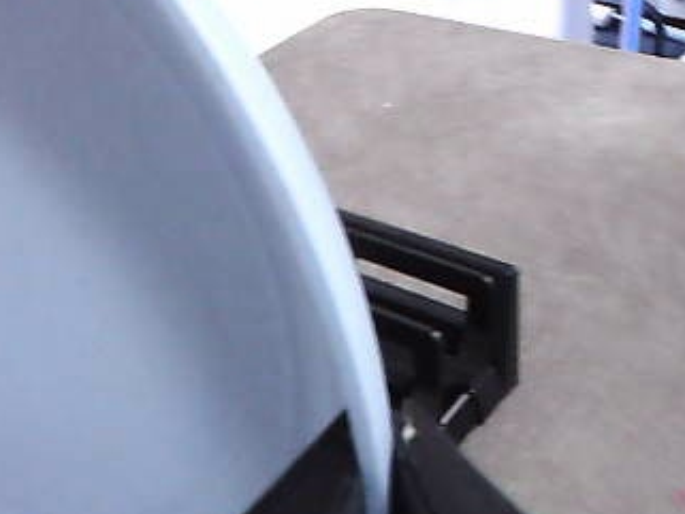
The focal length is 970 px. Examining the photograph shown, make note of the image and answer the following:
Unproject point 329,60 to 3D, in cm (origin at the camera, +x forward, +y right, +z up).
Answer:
(90.8, -1.2, 18.5)

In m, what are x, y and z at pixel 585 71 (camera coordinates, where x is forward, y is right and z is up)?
(0.845, 0.215, 0.164)

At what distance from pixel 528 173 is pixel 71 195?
1.937 ft

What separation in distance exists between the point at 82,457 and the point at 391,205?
0.526 metres

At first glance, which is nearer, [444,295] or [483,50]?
[444,295]

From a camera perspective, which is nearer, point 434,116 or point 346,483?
point 346,483

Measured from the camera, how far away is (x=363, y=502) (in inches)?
4.39

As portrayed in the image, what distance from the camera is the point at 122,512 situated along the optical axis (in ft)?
0.580

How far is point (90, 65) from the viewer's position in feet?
0.439

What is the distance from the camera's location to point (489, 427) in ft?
1.658

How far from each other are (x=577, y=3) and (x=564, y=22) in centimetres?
4.4

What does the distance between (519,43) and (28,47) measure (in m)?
0.814

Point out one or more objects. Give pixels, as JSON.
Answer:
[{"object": "rack", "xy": [440, 314]}]

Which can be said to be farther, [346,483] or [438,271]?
[438,271]

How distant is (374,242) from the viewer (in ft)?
1.708

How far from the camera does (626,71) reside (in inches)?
33.01

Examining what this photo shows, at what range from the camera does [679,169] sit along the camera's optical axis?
69.7 cm

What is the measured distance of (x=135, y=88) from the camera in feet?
0.430
